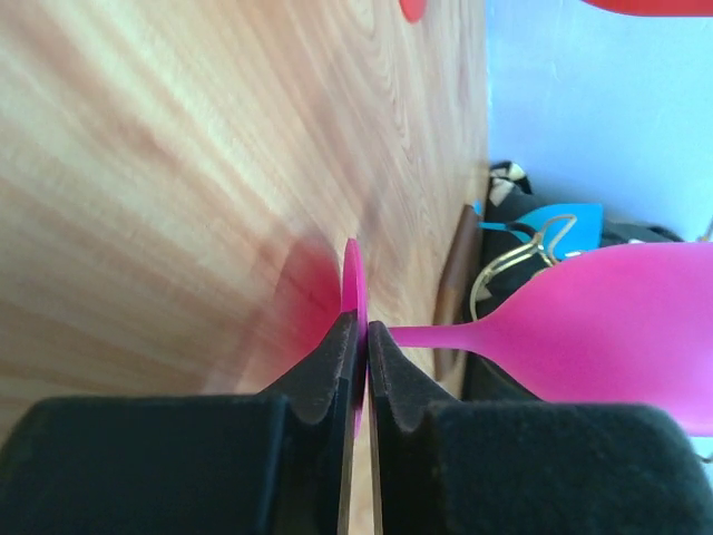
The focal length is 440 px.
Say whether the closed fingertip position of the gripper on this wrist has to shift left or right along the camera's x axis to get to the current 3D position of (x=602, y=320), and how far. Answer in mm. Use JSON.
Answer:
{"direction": "right", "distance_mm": 64}

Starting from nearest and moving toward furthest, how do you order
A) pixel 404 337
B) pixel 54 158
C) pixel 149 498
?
pixel 149 498, pixel 54 158, pixel 404 337

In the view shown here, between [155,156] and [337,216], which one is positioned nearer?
[155,156]

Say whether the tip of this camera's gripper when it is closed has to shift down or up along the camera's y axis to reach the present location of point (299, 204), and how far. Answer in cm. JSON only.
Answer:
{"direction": "up", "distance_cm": 4.2}

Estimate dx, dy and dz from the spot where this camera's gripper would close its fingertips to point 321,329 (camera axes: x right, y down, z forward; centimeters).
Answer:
(-1.7, 0.6, 3.6)

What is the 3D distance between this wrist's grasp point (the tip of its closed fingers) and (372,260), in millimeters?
93

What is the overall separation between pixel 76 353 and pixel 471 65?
1.622 feet

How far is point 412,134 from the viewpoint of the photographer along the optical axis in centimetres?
28.4

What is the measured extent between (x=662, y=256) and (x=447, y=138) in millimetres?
300

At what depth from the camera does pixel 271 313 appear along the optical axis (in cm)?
14.5

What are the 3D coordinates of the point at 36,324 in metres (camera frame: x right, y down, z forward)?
(-0.056, 0.009, 0.074)

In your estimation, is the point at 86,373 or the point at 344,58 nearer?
the point at 86,373

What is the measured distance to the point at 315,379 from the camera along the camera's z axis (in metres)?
0.090

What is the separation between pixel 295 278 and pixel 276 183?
3.6 centimetres

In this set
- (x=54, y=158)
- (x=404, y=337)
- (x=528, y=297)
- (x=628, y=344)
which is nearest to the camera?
(x=54, y=158)

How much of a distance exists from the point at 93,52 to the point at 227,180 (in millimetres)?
44

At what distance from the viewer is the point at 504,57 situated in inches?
22.72

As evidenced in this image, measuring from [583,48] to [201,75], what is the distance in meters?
0.587

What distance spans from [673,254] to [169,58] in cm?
13.7

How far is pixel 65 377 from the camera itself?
8.0 centimetres

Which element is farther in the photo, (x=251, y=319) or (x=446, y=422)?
(x=251, y=319)

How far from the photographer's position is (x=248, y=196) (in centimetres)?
12.7

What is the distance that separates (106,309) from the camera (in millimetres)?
87

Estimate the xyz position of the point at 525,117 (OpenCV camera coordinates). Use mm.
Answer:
(250, -237, 667)

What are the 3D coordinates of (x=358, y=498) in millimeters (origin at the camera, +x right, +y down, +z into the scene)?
(-3, 138, 263)

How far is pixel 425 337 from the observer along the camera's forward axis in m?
0.164

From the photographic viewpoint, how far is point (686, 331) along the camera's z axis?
0.106 meters
